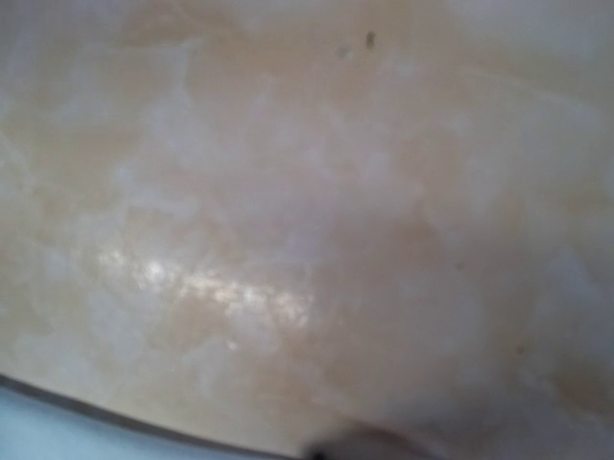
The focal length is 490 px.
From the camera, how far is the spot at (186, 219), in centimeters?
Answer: In this image, the depth of the spot at (186, 219) is roughly 9.0 centimeters.
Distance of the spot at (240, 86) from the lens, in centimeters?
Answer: The camera is separated from the spot at (240, 86) by 8.2 centimeters.
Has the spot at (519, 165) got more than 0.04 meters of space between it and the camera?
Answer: Yes.
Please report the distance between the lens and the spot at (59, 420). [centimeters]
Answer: Looking through the camera, the spot at (59, 420) is about 10.8 centimeters away.
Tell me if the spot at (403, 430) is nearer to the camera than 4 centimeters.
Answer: No.
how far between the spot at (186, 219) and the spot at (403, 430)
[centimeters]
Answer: A string stretched from the spot at (186, 219) to the spot at (403, 430) would measure 5.7 centimeters.
